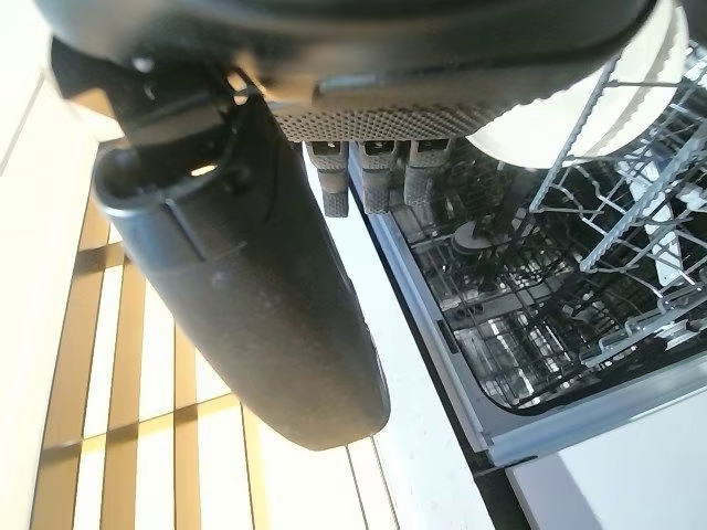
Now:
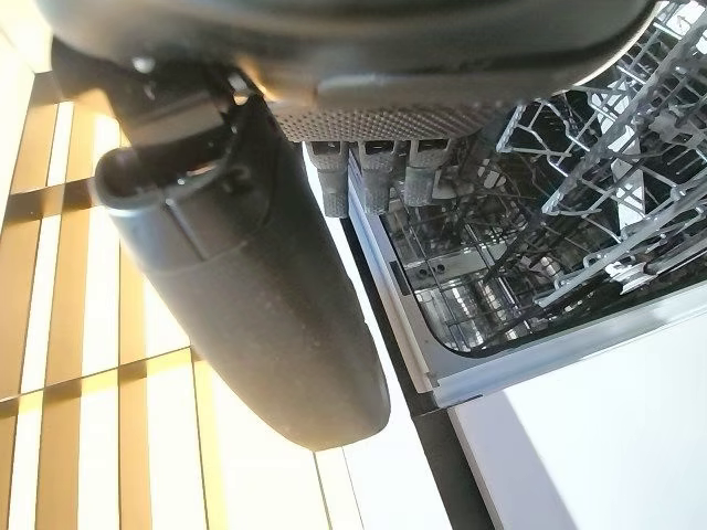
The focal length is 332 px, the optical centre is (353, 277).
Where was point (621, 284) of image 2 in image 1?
[665, 340]
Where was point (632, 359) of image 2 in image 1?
[680, 418]
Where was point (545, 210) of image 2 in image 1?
[583, 268]
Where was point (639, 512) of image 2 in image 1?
out of view
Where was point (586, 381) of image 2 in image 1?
[637, 441]
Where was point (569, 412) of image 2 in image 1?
[623, 473]
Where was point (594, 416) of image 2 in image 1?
[647, 477]
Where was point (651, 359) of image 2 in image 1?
[699, 417]
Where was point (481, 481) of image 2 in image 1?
out of view
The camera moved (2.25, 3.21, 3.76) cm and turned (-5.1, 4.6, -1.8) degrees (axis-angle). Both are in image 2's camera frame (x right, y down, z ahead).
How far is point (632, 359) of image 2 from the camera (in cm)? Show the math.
In image 1: (680, 418)
Lens distortion: small
Without the rotation = (680, 418) rotated by (5.1, -4.6, 1.8) degrees = (618, 385)
Shift in y = 385 - 359 = 26 px
Pixels from centre = 385 - 277 = 108 px
Depth = (focal length * move down - pixels from centre * move ahead) / shift = (332 * 3.21 - 108 * 3.76) / 26 = (1065.72 - 406.08) / 26 = 659.64 / 26 = 25.4 cm
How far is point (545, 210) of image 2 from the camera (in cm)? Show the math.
In image 1: (583, 268)
Lens distortion: small
Without the rotation = (583, 268) rotated by (5.1, -4.6, 1.8) degrees = (547, 246)
Shift in y = 246 - 210 = 36 px
Pixels from centre = 246 - 277 = -31 px
Depth = (focal length * move down - pixels from centre * move ahead) / shift = (332 * 3.21 - (-31) * 3.76) / 36 = (1065.72 - (-116.56)) / 36 = 1182.28 / 36 = 32.8 cm
